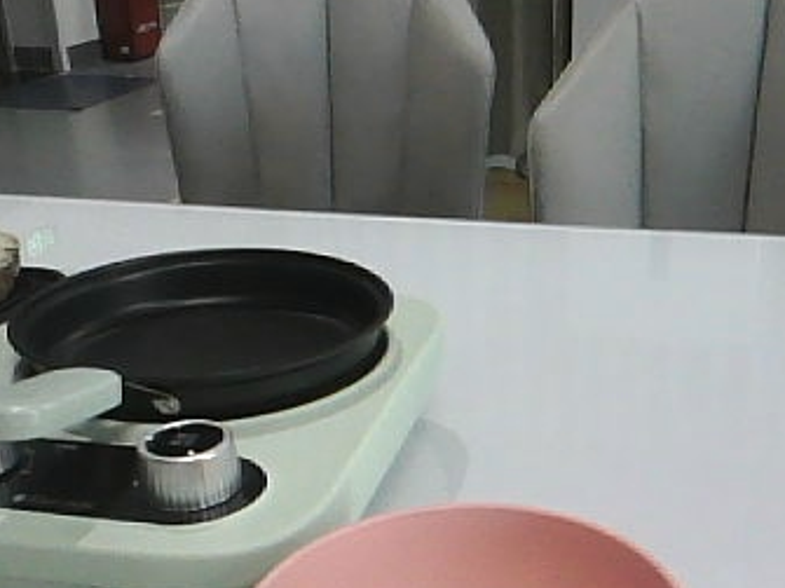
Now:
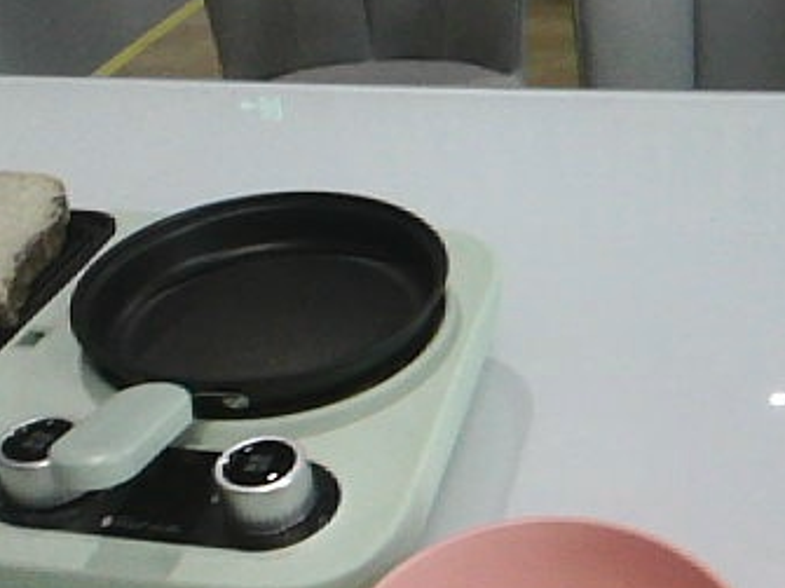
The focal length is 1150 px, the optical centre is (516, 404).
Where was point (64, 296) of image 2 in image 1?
[4, 325]
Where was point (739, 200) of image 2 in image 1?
[679, 308]
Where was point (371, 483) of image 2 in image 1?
[299, 474]
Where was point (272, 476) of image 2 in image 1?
[197, 451]
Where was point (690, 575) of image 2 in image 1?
[620, 555]
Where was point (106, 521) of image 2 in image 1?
[18, 497]
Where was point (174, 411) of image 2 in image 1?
[102, 386]
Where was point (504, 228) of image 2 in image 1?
[451, 321]
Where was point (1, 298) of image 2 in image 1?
out of view
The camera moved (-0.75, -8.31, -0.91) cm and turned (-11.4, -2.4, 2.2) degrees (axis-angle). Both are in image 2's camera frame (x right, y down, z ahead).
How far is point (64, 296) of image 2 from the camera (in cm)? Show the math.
Same point in image 1: (4, 325)
Lens distortion: small
Corrected for the turn = (4, 325) rotated by (11.4, 2.4, -2.2) degrees = (38, 112)
Parallax in y = 112 − 296 = -184 px
Pixels from centre = 112 − 404 = -292 px
Depth = (focal length × move down − pixels from centre × move ahead) / parallax = (1150 × (-8.31) − (-292) × (-0.91)) / (-184) = (-9556.5 − 265.72) / (-184) = -9822.22 / (-184) = 53.4 cm
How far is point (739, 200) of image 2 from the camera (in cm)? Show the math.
Same point in image 1: (679, 308)
Lens distortion: small
Corrected for the turn = (679, 308) rotated by (11.4, 2.4, -2.2) degrees = (727, 61)
Parallax in y = 61 − 200 = -139 px
Pixels from centre = 61 − 404 = -343 px
Depth = (focal length × move down − pixels from centre × move ahead) / parallax = (1150 × (-8.31) − (-343) × (-0.91)) / (-139) = (-9556.5 − 312.13) / (-139) = -9868.63 / (-139) = 71.0 cm
